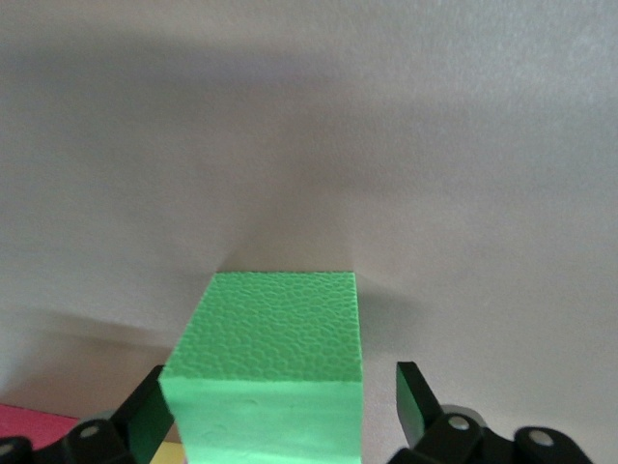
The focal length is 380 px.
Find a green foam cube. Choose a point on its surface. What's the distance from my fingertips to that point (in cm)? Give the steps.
Where the fingertips would meet: at (286, 369), depth ≈ 16.4 cm
Green foam cube: at (261, 379), depth ≈ 10.2 cm
Forward = object depth − fingertip depth = 10.2 − 16.4 = -6.2 cm
Right of the fingertips ≈ -0.3 cm
Down from the fingertips ≈ -2.0 cm
Distance = √(forward² + right² + down²) = √((-6.2)² + (-0.3)² + (-2.0)²) = 6.5 cm
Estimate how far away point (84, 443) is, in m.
0.098
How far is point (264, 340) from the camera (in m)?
0.117
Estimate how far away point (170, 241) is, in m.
0.154
